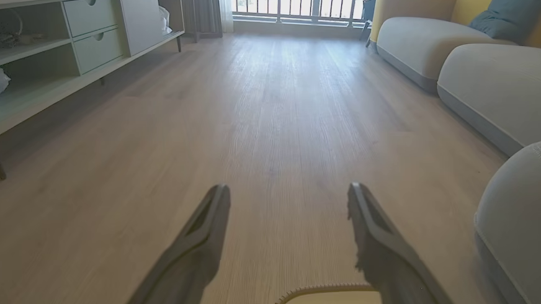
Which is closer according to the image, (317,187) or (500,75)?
(317,187)

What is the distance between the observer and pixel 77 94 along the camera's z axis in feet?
5.68

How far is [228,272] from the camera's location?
0.70 m

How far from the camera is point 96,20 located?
145.7cm

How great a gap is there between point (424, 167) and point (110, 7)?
1.64m

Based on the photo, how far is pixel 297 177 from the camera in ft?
3.38

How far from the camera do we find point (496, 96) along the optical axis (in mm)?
1151

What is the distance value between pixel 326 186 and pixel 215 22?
277.4 cm

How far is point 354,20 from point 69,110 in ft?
10.02

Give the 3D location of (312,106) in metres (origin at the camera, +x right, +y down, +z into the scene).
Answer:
(0.225, -0.241, 1.607)

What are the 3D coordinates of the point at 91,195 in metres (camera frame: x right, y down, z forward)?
(-0.542, 0.132, 0.962)

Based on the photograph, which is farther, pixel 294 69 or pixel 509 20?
pixel 294 69

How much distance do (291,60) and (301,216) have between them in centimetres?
185.0

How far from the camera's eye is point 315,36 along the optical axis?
348.1 centimetres

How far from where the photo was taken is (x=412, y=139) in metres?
1.28

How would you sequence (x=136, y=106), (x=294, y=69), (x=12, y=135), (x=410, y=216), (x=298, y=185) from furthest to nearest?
(x=294, y=69) → (x=136, y=106) → (x=12, y=135) → (x=298, y=185) → (x=410, y=216)

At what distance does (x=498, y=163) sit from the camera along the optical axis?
3.711 feet

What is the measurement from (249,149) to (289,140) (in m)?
0.18

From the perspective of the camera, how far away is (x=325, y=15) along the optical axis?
353.3 cm

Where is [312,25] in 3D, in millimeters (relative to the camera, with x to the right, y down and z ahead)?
(483, -1462, 3509)

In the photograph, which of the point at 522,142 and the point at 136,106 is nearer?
the point at 522,142

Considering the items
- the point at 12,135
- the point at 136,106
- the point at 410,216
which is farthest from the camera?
the point at 136,106

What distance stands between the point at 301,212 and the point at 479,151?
881 mm
